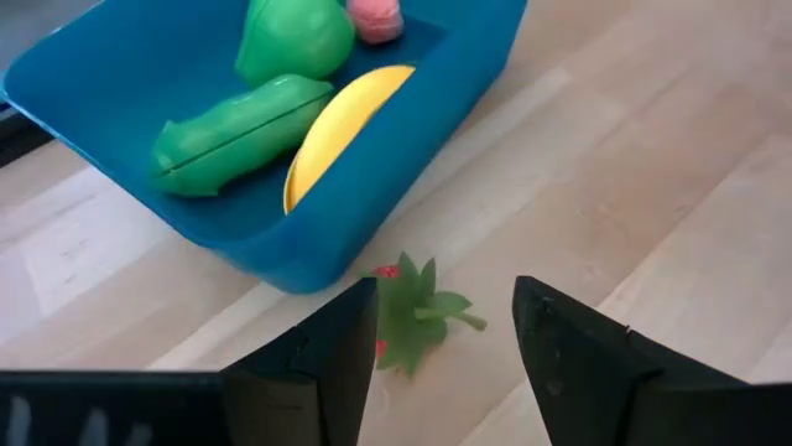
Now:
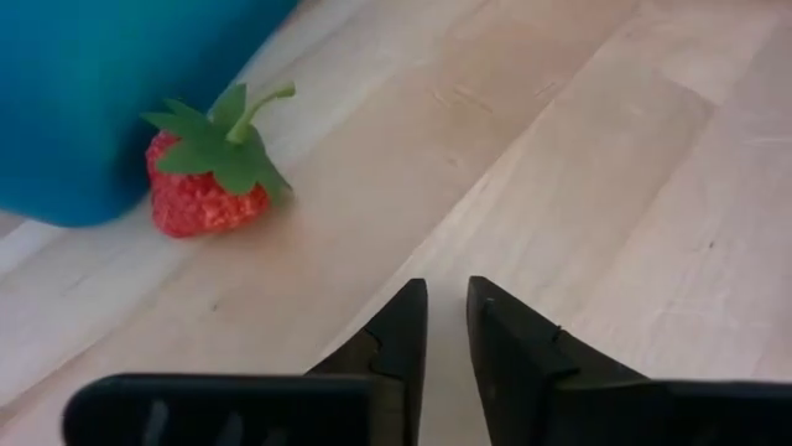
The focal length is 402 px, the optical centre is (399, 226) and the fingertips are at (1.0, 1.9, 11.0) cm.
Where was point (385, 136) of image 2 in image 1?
[533, 242]
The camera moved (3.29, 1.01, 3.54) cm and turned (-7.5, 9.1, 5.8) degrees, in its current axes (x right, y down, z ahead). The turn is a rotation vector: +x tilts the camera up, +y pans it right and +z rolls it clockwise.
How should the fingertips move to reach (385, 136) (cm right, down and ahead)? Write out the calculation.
Match in image 1: (533, 242)
Lens distortion: small
With the camera's turn undone = (533, 242) rotated by (7.5, -9.1, -5.8) degrees = (464, 180)
Parallax in x = 464 − 385 = 79 px
Pixels from centre = 464 − 399 = 65 px
Depth = (focal length × move right − pixels from centre × move ahead) / parallax = (402 × 3.29 − 65 × 3.54) / 79 = (1322.58 − 230.1) / 79 = 1092.48 / 79 = 13.8 cm
Right of the camera = (x − centre x) × depth / focal length = (385 − 399) × 13.8 / 402 = -0.5 cm
Down from the camera = (y − centre y) × depth / focal length = (136 − 226) × 13.8 / 402 = -3.1 cm
Offset = (right, down, depth) − fingertips = (-0.5, -3.1, 13.8) − (1.0, 1.9, 11.0) = (-1.5, -5.0, 2.8) cm
Between the fingers? no
